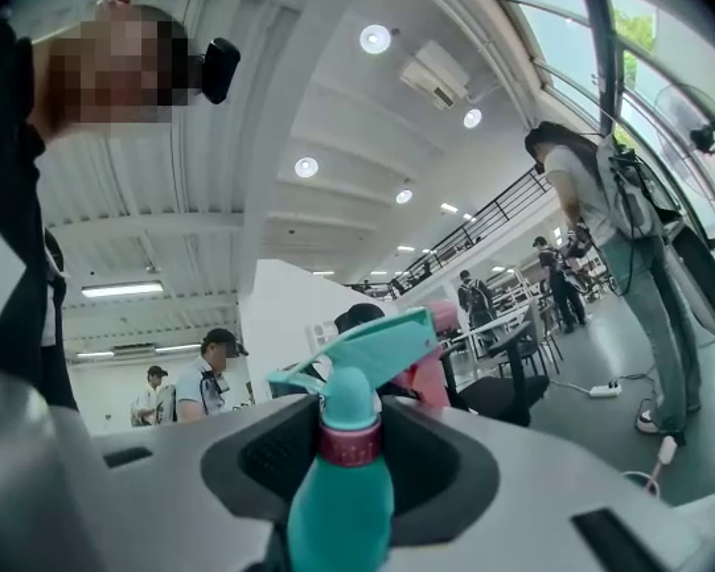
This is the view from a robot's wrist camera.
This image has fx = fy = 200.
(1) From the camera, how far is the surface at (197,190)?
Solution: 1.45m
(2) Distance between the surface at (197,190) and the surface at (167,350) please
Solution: 4.19m
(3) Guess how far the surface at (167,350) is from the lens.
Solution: 3.35m
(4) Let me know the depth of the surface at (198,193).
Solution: 1.48m
